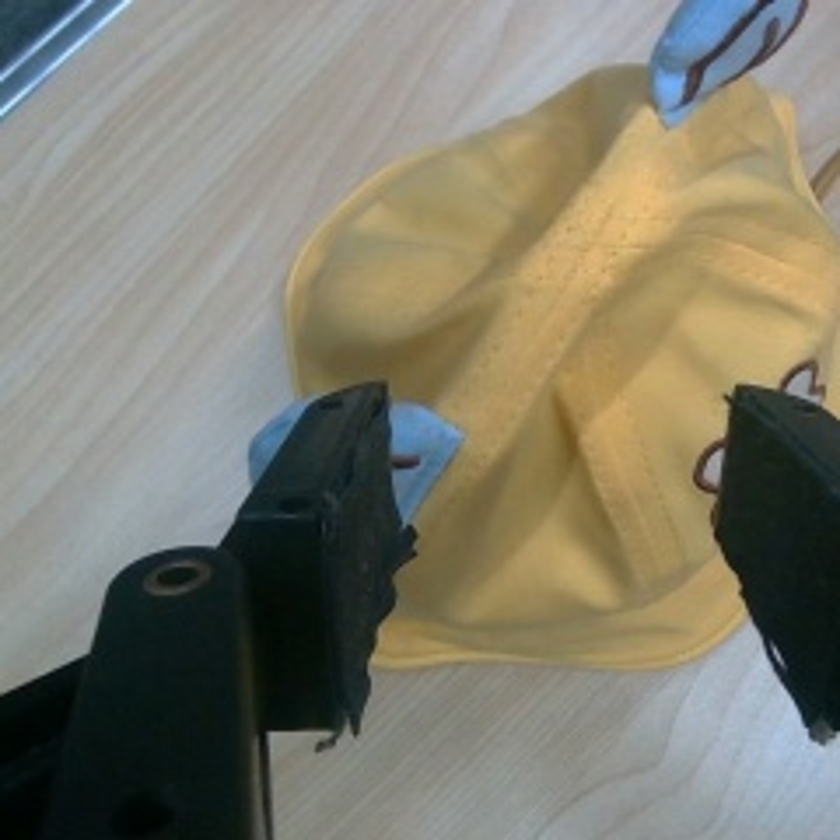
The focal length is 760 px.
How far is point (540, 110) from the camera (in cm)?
22.3
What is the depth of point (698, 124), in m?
0.159
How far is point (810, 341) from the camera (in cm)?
16.9
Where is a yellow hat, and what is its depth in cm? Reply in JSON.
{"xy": [575, 271], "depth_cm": 14.3}
